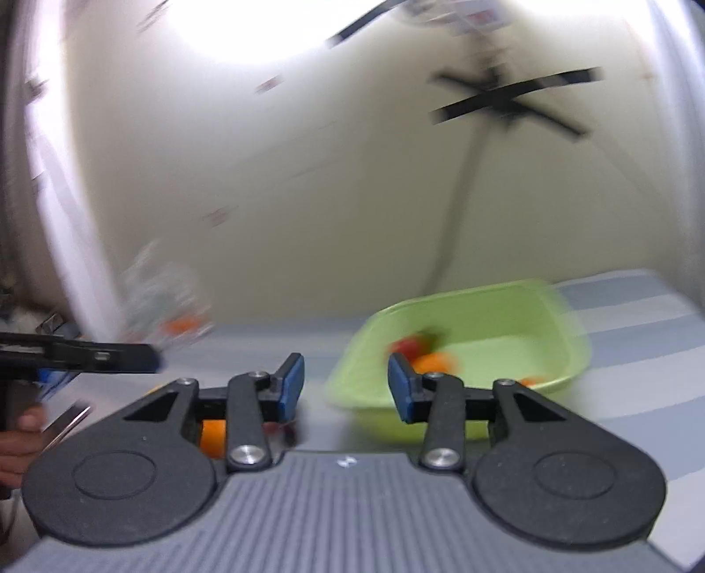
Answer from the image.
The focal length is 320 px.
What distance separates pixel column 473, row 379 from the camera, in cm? Around 26.0 cm
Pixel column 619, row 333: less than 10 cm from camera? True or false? False
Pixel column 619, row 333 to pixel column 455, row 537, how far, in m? Around 0.298 m
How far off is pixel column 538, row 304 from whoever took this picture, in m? Around 0.262 m
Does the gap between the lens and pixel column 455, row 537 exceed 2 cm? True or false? True
